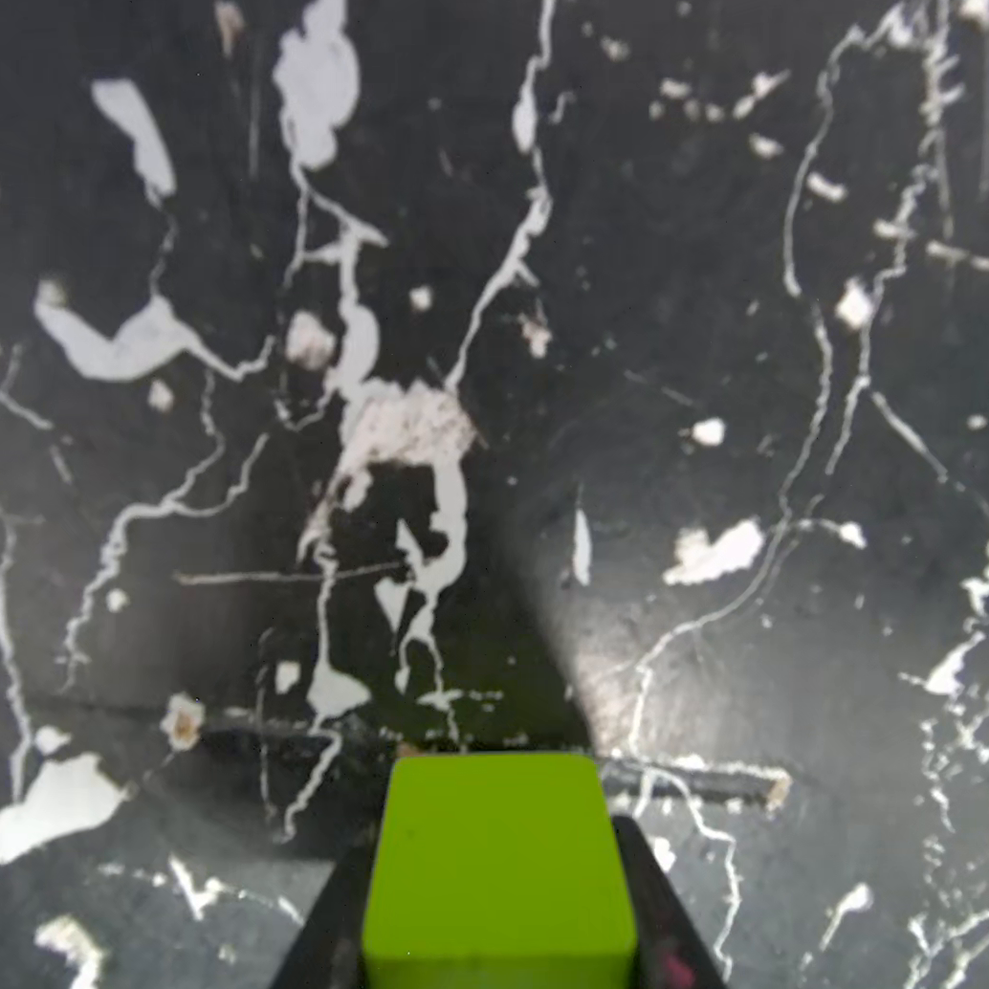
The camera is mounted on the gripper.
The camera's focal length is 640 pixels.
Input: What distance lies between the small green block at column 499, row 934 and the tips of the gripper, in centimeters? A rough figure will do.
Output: 3 centimeters
